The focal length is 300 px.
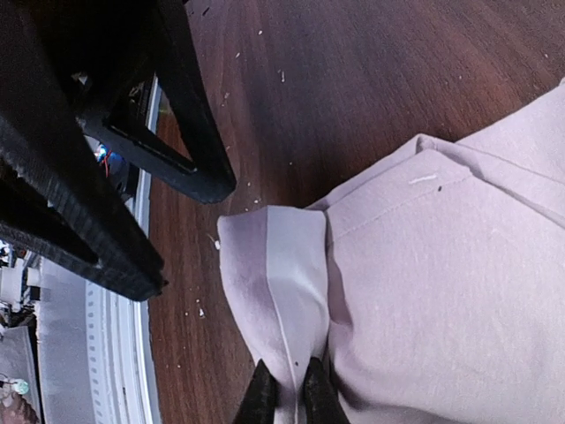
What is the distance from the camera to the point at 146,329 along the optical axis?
181mm

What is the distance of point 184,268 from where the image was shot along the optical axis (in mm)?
167

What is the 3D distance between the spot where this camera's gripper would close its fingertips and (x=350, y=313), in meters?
0.029

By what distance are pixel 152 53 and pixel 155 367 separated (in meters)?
0.181

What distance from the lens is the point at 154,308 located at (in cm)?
18.0

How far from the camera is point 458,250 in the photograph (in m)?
0.084

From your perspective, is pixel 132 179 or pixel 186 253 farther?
pixel 132 179

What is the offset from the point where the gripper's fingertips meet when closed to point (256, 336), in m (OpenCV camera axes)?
(-0.011, -0.013, 0.000)

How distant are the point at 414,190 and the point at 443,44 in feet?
0.222

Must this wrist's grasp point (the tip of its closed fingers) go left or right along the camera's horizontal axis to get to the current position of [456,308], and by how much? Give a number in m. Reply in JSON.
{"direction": "right", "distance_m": 0.052}

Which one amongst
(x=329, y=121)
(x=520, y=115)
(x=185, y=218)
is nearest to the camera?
(x=520, y=115)

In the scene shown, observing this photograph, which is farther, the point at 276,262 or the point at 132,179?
the point at 132,179

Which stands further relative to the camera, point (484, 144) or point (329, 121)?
point (329, 121)

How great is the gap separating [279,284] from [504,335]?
0.244 feet

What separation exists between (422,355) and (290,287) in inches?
1.96

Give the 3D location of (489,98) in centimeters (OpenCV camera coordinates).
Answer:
(7.4, -4.1, 8.7)

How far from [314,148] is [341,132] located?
1.4 centimetres

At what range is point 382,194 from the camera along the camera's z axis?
10.3cm

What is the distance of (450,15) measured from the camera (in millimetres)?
102

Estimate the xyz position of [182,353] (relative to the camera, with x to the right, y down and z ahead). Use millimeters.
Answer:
(-60, 83, 152)

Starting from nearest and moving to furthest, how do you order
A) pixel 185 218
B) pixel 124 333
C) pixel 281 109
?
pixel 281 109 → pixel 185 218 → pixel 124 333

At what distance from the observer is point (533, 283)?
2.64 inches

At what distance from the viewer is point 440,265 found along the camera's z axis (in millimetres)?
87

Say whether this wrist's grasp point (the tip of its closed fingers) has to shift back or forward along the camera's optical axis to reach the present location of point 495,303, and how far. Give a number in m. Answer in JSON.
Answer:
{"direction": "back", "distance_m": 0.019}

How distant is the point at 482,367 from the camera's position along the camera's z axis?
0.070m

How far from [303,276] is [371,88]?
8.3cm

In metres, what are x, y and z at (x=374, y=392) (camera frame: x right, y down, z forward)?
(0.030, 0.062, 0.087)
